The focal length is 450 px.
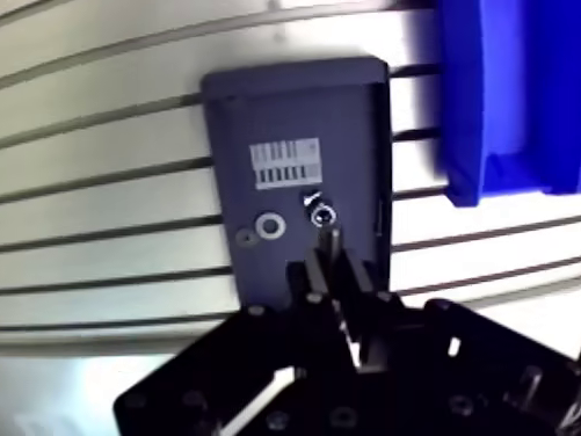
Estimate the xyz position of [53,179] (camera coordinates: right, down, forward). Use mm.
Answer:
(-195, -33, 331)

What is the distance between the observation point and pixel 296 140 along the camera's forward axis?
32.3 cm

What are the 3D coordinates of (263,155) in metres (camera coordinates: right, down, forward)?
(-0.019, -0.046, 0.327)

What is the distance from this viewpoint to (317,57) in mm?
301

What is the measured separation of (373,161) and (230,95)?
0.387 ft

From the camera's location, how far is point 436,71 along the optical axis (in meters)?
0.315

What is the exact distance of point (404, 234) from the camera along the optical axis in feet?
1.224

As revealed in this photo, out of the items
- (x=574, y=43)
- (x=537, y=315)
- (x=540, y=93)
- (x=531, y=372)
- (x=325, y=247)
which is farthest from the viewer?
(x=537, y=315)

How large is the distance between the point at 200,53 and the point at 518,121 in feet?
0.843

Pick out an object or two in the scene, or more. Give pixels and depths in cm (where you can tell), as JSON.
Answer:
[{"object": "ring washer", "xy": [271, 223]}, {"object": "barcode label", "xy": [284, 162], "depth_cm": 33.0}, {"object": "bolt", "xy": [321, 212], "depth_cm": 34.7}]

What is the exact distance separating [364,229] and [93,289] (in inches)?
9.93

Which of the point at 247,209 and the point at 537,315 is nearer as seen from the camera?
the point at 247,209

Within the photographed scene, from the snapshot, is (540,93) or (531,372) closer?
(531,372)

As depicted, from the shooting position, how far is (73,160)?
12.81 inches

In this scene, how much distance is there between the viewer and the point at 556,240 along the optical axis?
38.7 cm

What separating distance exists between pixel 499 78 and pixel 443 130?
0.213 ft

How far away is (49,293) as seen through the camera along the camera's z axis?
0.384 metres

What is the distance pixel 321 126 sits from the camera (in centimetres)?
31.9
